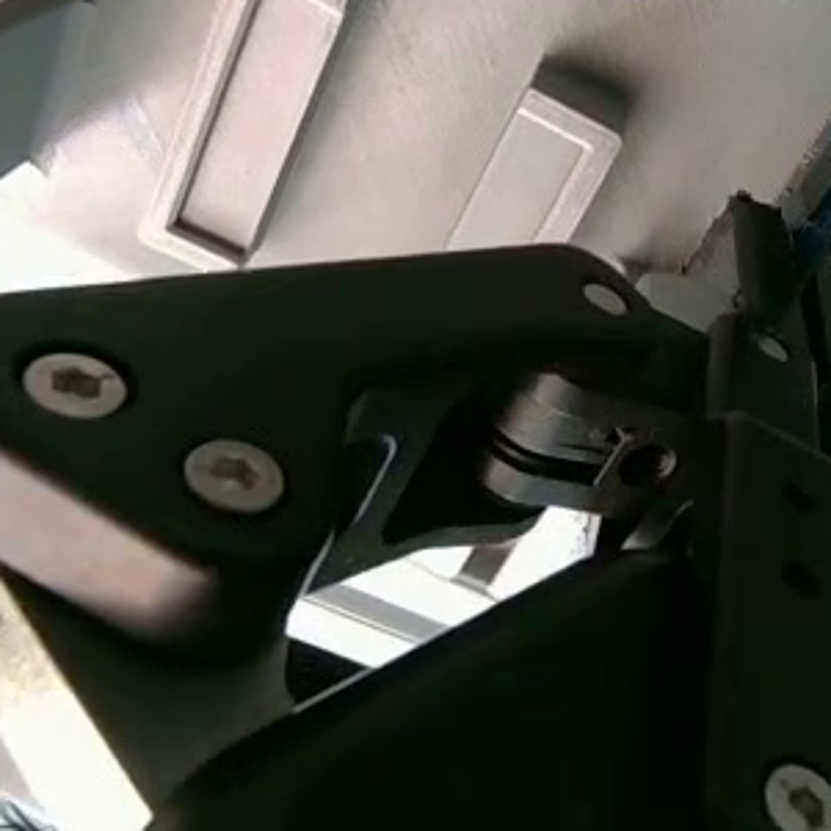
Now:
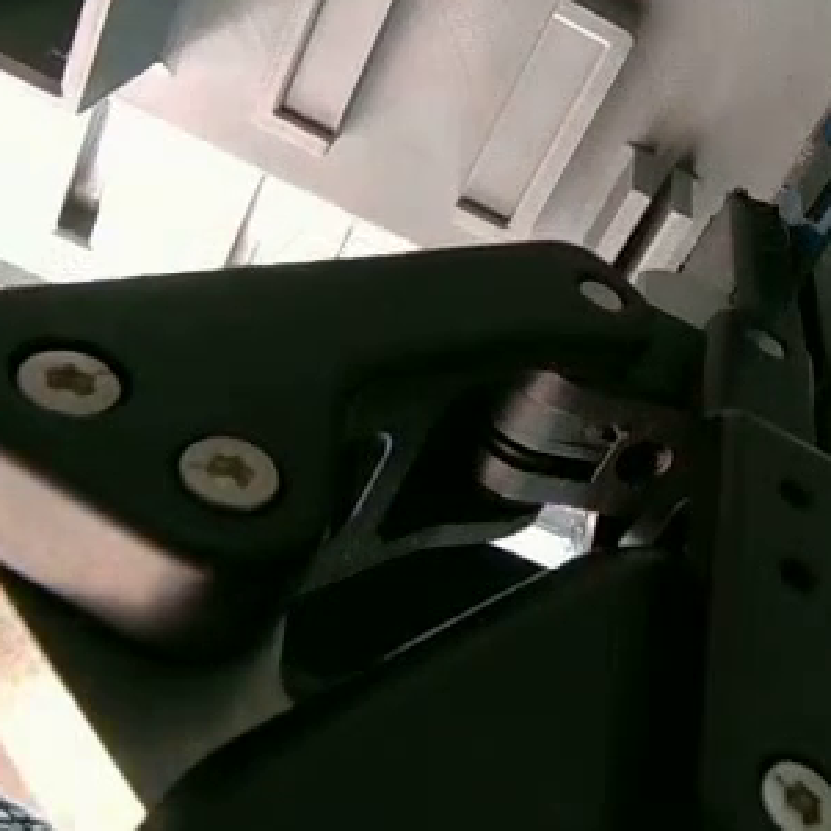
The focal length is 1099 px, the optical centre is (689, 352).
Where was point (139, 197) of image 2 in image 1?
hidden
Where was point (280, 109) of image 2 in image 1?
[175, 223]
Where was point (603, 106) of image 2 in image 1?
[585, 217]
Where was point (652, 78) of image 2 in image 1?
[647, 181]
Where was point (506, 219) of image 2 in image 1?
hidden
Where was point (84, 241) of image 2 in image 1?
out of view
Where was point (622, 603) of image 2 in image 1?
on the gripper
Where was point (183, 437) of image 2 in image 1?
on the gripper
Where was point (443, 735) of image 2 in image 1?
on the gripper
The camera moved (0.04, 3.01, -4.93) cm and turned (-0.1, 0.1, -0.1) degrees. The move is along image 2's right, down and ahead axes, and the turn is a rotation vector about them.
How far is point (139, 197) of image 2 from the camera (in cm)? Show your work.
Same point in image 1: hidden, so can't triangulate
Depth by eye ≈ 26.6 cm
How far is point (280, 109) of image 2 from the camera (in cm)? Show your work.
Same point in image 1: (175, 223)
Lens distortion: small
With the camera's turn undone = (175, 223) rotated by (0.1, -0.1, 0.1) degrees = (173, 220)
Parallax in y = 220 - 109 = 111 px
Pixels from centre = 220 - 352 = -132 px
Depth = (focal length × move down - pixels from centre × move ahead) / parallax = (1099 × 3.01 - (-132) × (-4.93)) / 111 = (3307.99 - 650.76) / 111 = 2657.23 / 111 = 23.9 cm
